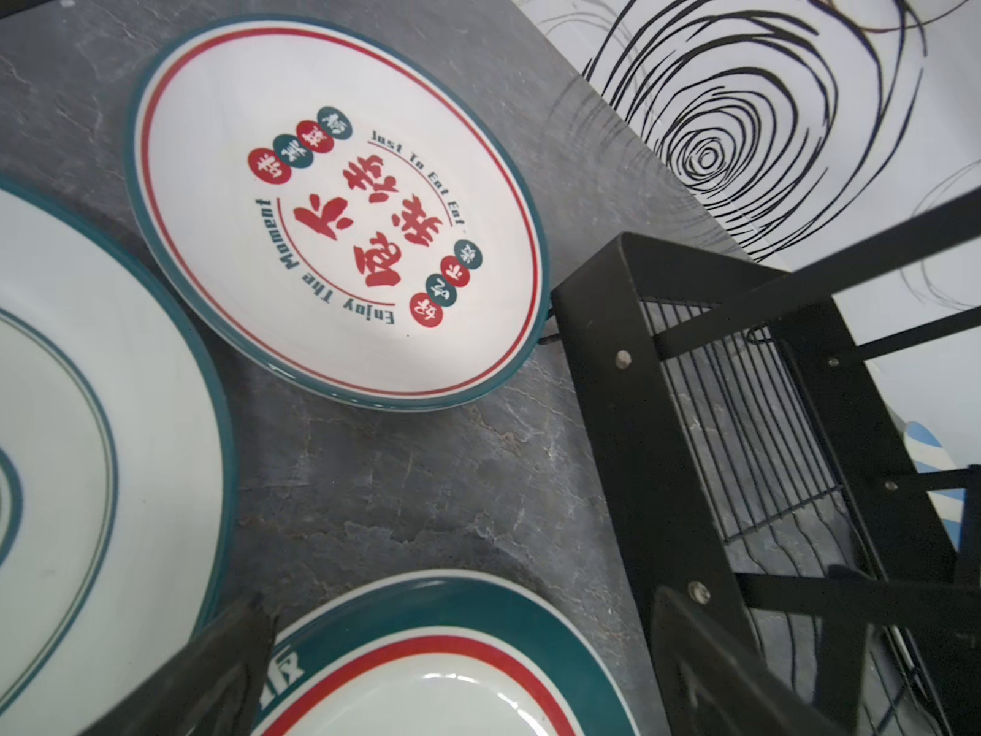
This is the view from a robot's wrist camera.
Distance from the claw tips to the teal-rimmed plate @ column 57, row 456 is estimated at 13.1 centimetres.
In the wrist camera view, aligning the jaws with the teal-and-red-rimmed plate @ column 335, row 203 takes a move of 6.6 centimetres left and 6.5 centimetres up.
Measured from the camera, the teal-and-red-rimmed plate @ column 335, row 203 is 20.8 centimetres away.
